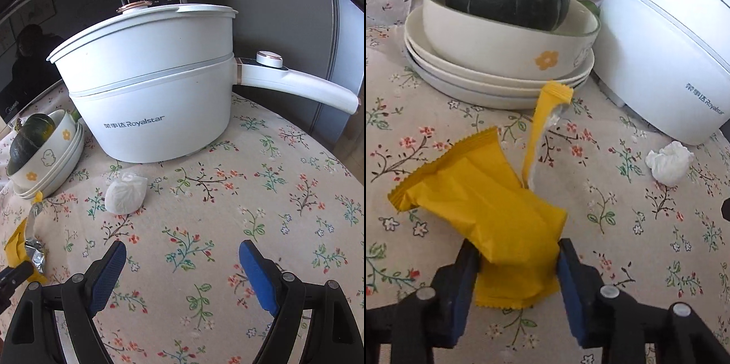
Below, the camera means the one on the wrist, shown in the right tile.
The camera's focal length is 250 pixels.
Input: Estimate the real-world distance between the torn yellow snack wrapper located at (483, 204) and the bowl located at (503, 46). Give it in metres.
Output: approximately 0.103 metres
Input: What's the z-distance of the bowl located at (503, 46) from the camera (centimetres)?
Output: approximately 14.0 centimetres
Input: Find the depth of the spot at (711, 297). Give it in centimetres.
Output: approximately 17.9 centimetres
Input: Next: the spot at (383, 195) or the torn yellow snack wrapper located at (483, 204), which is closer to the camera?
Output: the torn yellow snack wrapper located at (483, 204)
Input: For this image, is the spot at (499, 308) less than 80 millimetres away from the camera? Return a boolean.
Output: false
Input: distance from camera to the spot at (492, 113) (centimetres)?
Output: approximately 18.5 centimetres
